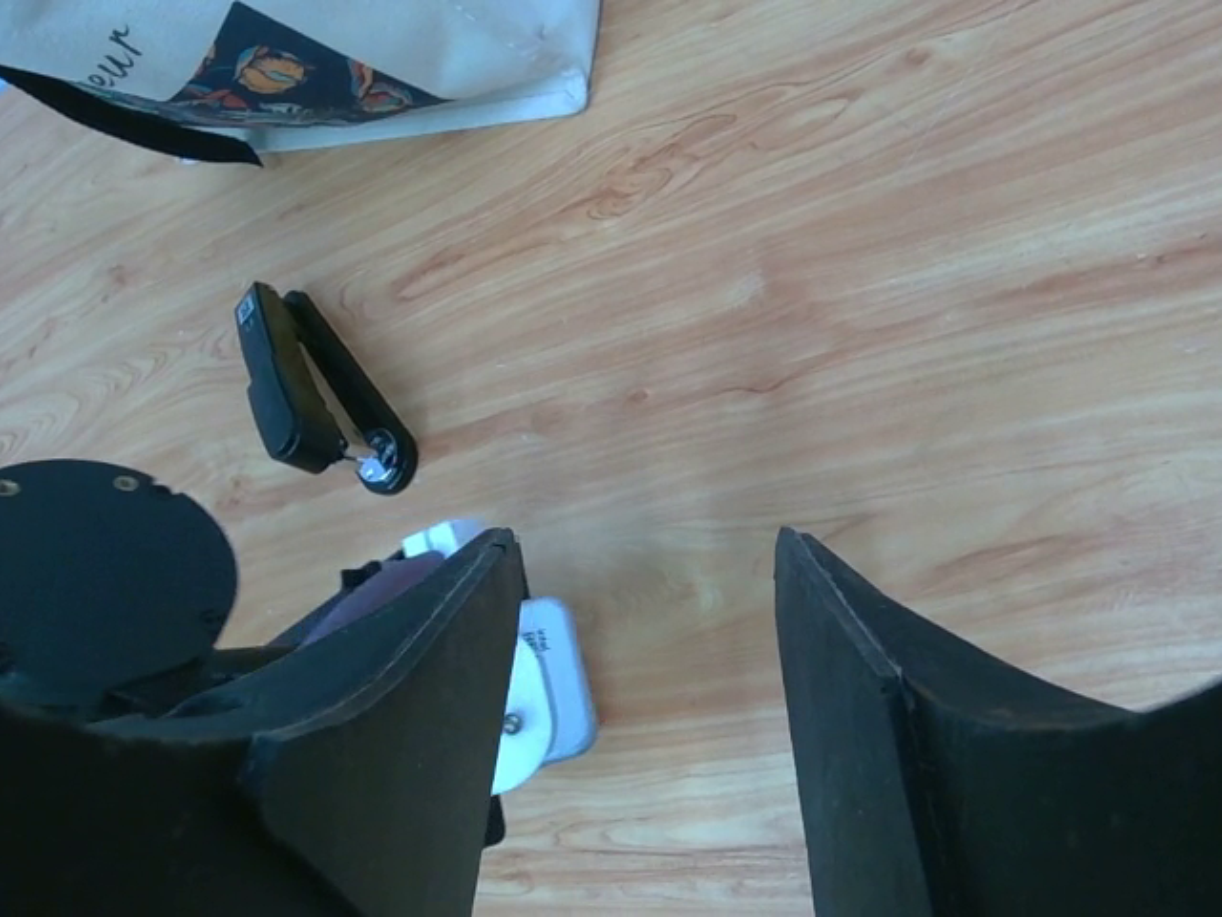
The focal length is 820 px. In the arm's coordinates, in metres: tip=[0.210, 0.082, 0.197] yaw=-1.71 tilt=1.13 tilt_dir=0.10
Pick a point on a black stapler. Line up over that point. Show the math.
Black stapler: at (285, 333)
Spot straight below the gripper: (861, 582)
Gap right in the image ≈ -0.289 m
Gap up in the image ≈ 0.137 m
Image right, in the arm's axes = (cos(yaw), sin(yaw)) = (cos(-1.71), sin(-1.71)) = (-0.139, -0.990)
Image up, in the arm's axes = (-sin(yaw), cos(yaw)) = (0.990, -0.139)
Move = gap right · image right + gap up · image up = -0.289 · (-0.139, -0.990) + 0.137 · (0.990, -0.139) = (0.176, 0.267) m
Goal = tip + move = (0.210, 0.082) + (0.176, 0.267) = (0.386, 0.349) m
Distance to move = √(0.176² + 0.267²) = 0.320 m
Lined up to begin with (within 0.02 m)? 0.320 ≥ 0.02, so no
